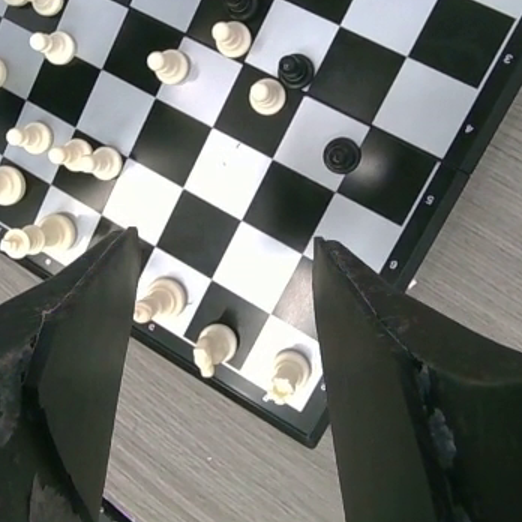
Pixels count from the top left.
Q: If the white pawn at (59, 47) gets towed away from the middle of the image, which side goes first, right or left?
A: Left.
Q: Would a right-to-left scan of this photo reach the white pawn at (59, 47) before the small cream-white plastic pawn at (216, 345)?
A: No.
